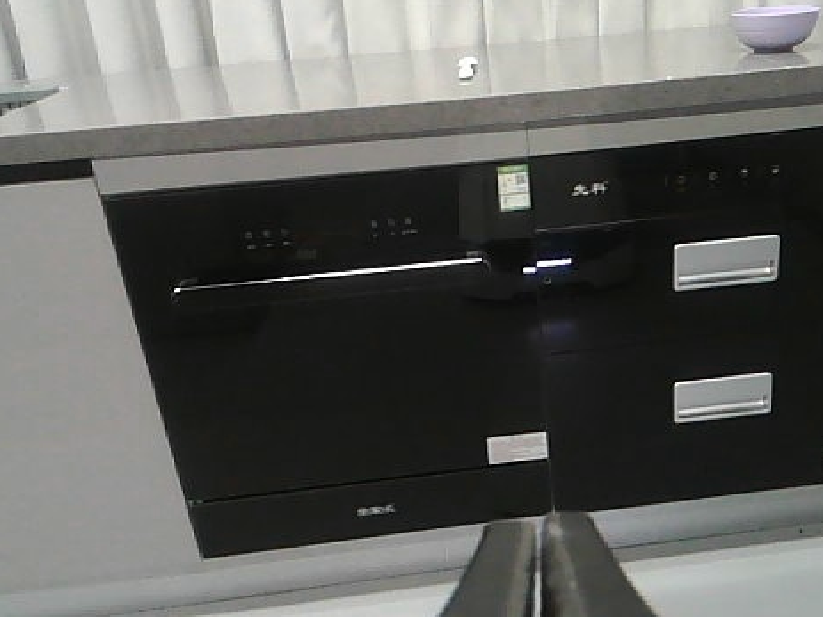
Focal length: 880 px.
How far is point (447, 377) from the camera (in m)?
1.35
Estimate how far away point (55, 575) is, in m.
1.42
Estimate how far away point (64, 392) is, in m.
1.28
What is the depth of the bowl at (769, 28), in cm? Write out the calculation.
Physical size ≈ 11.2 cm
Opposite edges: (733, 28), (811, 28)
Apparent size = 811 - 733 = 78 px
Depth = focal length × physical size / apparent size = 880 × 11.2 / 78 = 126.4 cm
